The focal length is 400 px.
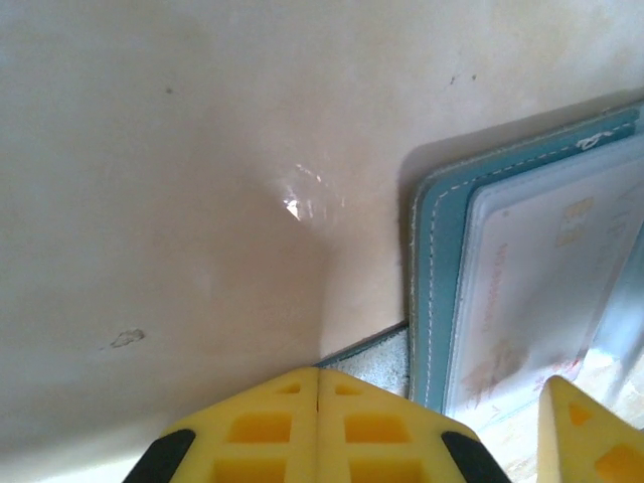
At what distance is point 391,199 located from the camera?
77mm

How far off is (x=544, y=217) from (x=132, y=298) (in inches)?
3.29

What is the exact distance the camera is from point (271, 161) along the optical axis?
0.207ft

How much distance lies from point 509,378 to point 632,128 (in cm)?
7.4

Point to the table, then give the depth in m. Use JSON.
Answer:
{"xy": [152, 151], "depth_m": 0.055}

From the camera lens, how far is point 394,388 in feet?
0.349

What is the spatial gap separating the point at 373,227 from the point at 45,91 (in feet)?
0.184

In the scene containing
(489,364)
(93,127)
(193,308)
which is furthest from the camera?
(489,364)

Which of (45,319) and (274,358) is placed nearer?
(45,319)

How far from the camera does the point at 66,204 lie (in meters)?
0.054

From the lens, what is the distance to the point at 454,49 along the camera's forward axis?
6.6 cm

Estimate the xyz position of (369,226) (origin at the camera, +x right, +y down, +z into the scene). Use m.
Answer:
(0.011, -0.004, 0.078)

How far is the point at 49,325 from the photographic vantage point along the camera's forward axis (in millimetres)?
62

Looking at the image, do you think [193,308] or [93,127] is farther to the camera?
[193,308]

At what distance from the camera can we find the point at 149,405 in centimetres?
7.8

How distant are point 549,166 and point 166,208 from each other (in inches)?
2.90

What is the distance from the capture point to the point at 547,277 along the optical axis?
0.097m

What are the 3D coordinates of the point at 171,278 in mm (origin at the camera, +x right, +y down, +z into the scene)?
(-24, 6, 67)
